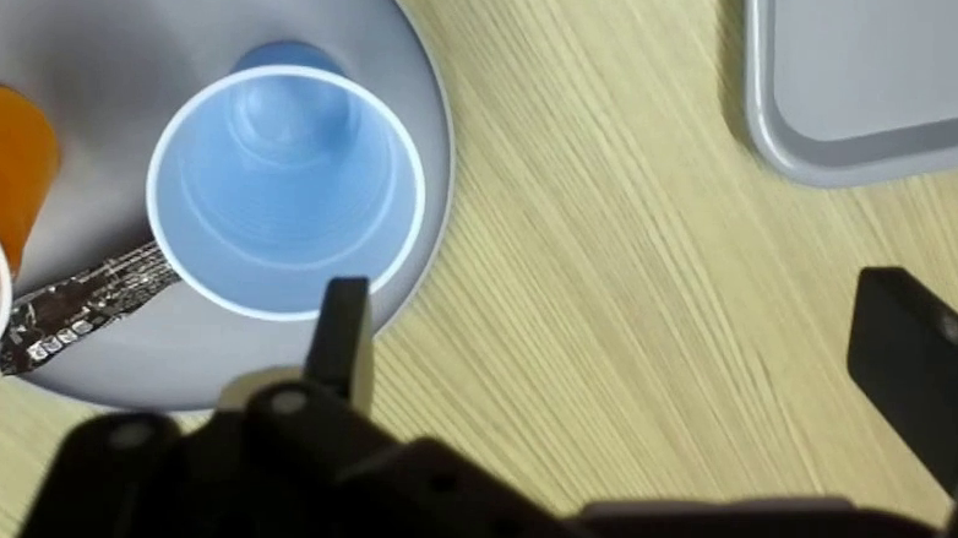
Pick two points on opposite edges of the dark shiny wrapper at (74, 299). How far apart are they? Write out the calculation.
Physical span ≈ 2.8 cm
Edges: (63, 280), (93, 332)
Apparent span = √((93 - 63)² + (332 - 280)²) = 60 px
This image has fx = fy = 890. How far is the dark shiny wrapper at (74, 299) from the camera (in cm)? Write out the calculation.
Distance from the camera = focal length · physical span / apparent span = 890 · 2.8 / 60 = 41.5 cm
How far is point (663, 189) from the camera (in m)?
0.458
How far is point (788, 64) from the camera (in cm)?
43.6
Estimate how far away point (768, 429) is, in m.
0.535
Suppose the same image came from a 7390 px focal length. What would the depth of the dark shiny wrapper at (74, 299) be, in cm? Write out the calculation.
Distance from the camera = focal length · physical span / apparent span = 7390 · 2.8 / 60 = 344.9 cm
